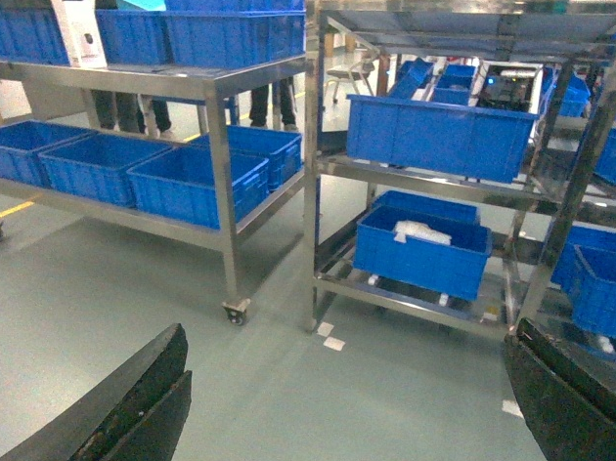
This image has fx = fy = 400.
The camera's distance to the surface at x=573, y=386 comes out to 0.08 m.
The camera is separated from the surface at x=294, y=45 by 1.55 m.
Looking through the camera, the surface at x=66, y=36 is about 1.33 m away.
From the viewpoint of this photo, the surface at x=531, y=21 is 0.85 m away.
